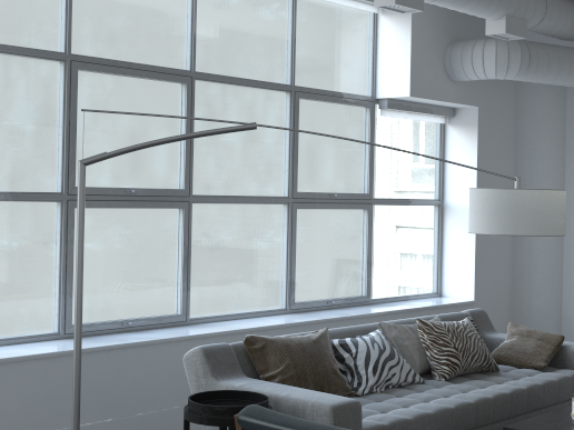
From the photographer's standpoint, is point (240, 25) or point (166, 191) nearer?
point (166, 191)

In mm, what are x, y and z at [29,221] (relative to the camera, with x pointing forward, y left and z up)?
(19868, 5114, -127)

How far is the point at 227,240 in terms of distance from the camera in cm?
2457

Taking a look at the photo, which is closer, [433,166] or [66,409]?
[66,409]

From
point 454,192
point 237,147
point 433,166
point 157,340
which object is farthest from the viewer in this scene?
point 433,166

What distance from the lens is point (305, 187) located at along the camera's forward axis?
2695 cm

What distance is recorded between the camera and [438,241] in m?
8.13

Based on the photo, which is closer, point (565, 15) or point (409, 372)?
point (409, 372)

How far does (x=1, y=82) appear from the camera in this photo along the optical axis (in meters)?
19.7

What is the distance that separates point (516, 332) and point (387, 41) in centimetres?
248

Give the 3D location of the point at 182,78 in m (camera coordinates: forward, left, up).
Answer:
(6.06, 0.64, 0.84)

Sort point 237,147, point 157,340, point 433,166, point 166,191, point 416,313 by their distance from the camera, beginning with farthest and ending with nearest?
point 433,166
point 237,147
point 416,313
point 166,191
point 157,340

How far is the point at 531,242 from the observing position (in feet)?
27.2

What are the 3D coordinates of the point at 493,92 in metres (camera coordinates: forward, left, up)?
(8.06, -1.71, 1.01)

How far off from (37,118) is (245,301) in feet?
25.4

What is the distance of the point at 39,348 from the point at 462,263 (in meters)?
3.93

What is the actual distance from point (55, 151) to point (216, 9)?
20.9ft

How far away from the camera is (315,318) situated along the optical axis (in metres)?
6.60

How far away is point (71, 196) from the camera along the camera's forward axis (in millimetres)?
5517

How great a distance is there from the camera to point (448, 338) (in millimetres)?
5573

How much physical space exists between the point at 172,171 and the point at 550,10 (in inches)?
666

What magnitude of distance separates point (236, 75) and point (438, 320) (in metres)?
19.7

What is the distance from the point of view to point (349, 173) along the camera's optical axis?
91.6 feet
